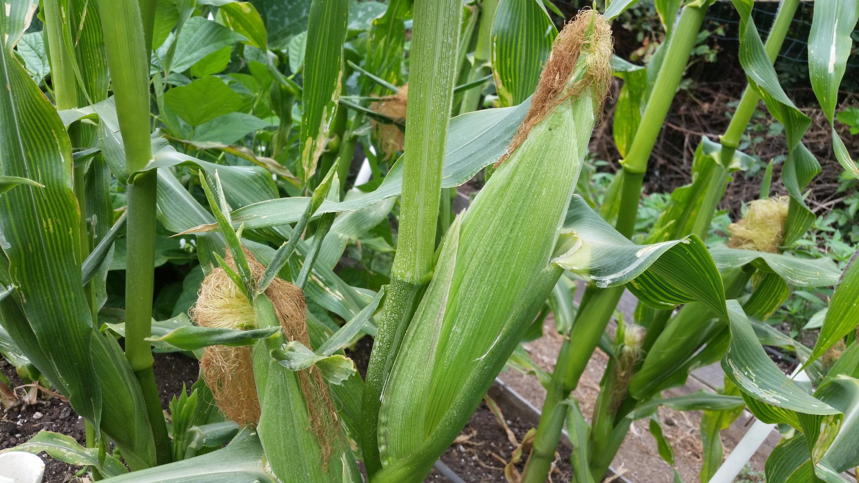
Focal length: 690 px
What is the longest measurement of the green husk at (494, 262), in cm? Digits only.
25.3
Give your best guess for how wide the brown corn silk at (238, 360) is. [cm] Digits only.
6.1
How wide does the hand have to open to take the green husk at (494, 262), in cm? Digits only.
5.7
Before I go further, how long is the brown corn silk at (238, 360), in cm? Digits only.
11.9
